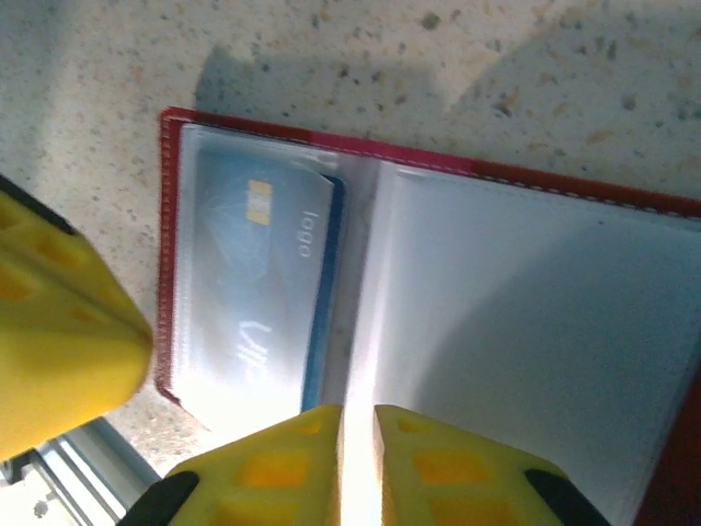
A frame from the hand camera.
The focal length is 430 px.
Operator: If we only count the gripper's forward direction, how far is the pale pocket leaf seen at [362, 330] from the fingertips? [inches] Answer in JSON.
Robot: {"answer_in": 0.7}
